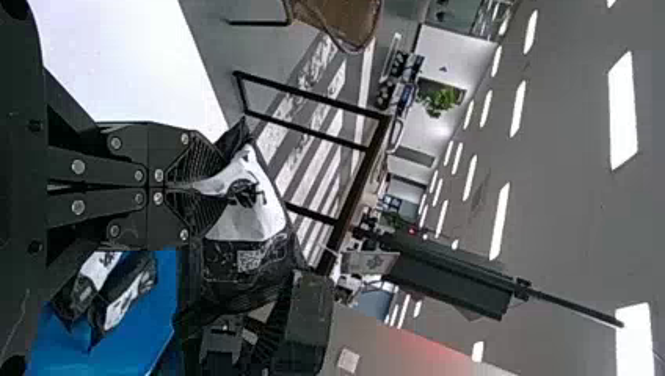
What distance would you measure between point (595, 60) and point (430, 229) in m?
4.57

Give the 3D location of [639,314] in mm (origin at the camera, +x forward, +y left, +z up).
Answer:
(2046, -1861, -776)

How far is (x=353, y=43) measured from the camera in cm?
162.4

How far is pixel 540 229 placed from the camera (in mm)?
3726

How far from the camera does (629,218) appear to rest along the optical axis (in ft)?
8.04

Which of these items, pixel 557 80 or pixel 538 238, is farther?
pixel 557 80

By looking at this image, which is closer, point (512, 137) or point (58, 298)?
point (58, 298)

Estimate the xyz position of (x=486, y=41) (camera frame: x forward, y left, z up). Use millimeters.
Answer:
(8785, -4017, 3798)

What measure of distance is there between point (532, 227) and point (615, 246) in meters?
1.43

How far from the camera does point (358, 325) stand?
7.810ft

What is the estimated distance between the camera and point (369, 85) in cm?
643.2

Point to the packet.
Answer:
(251,210)

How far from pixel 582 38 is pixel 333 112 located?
3.36 metres

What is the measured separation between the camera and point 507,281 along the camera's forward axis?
1.81 metres

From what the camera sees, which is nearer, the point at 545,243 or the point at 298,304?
the point at 298,304

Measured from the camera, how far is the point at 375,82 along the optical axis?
7.08 m

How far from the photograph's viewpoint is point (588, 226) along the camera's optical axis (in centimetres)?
288.7

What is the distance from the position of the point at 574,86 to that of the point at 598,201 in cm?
192.5
